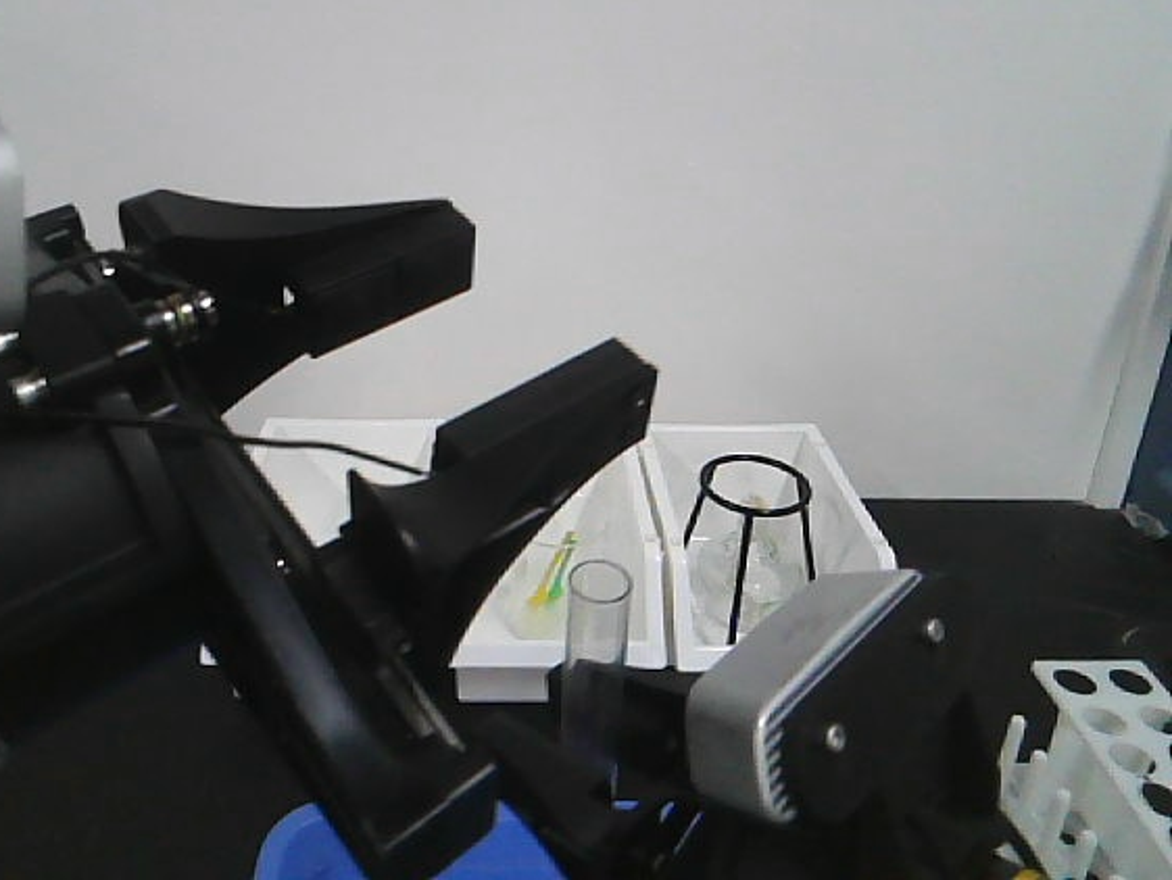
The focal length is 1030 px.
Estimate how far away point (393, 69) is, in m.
0.82
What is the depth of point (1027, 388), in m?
0.93
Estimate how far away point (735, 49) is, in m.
0.81
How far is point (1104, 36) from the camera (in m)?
0.80
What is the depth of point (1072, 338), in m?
0.91
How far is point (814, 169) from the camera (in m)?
0.85
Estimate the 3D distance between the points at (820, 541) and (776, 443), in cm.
9.6
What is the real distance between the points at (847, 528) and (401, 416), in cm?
39.8
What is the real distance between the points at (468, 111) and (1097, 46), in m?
0.50
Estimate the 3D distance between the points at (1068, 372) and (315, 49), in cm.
71.3
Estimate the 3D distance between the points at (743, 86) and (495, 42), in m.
0.20
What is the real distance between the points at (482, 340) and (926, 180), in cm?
39.9
